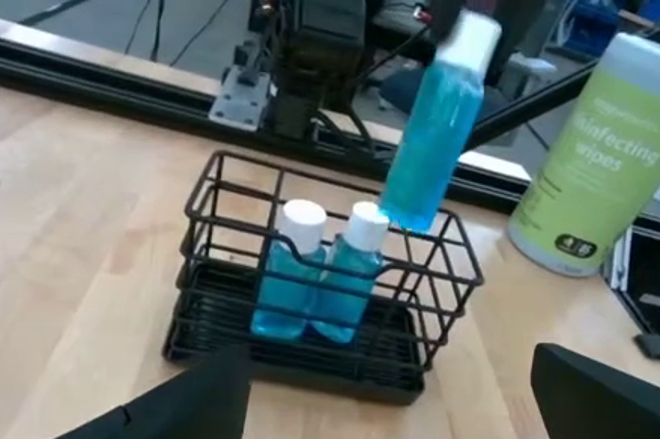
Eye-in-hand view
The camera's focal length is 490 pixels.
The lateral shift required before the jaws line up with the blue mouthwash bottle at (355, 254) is 4 millimetres to the left.
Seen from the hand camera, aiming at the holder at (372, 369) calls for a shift down.
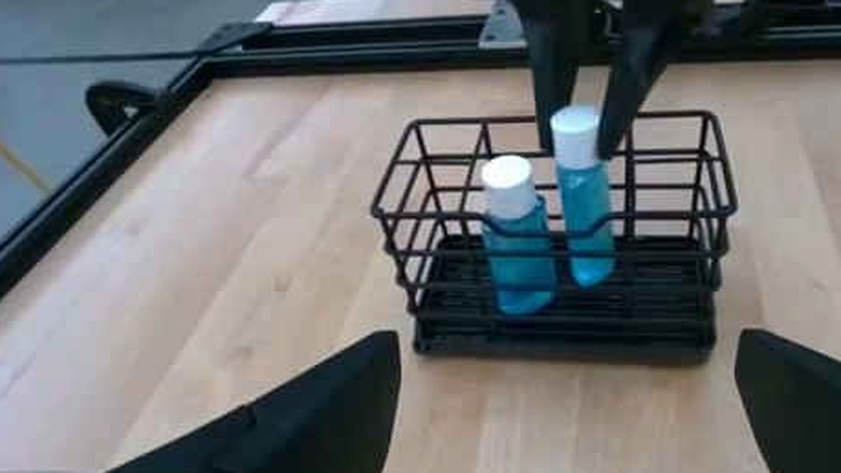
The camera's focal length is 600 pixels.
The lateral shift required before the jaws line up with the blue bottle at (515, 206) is 9 millimetres to the left.
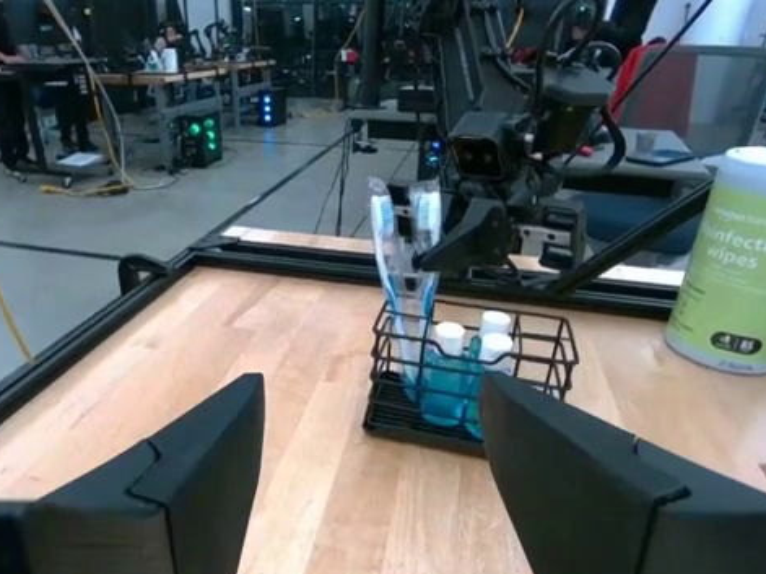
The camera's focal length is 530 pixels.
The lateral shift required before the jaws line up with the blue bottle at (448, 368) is 87 millimetres to the right.
